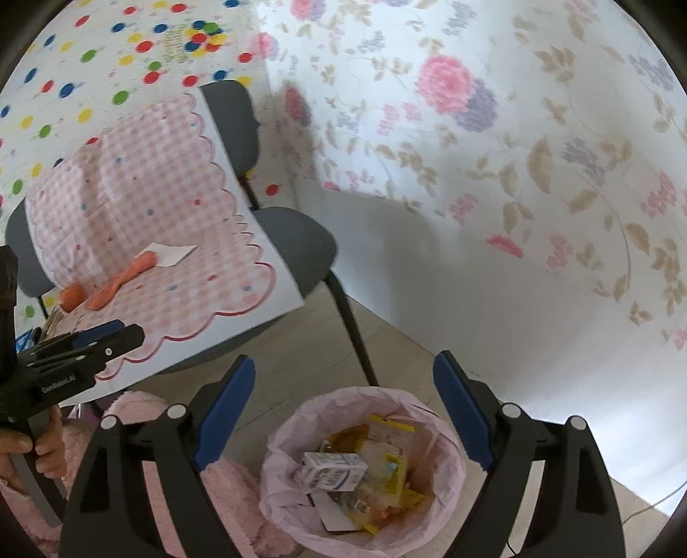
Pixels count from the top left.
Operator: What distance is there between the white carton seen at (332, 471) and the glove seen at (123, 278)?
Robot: 50.9 cm.
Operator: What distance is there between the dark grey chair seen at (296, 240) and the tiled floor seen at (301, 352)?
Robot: 51.3 cm.
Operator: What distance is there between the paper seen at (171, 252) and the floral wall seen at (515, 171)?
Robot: 64.2 cm.
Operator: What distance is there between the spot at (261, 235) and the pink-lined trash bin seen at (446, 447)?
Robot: 42.4 cm.
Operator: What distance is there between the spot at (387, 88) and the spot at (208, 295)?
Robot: 47.2 cm.
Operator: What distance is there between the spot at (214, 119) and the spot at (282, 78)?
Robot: 30.5 cm.
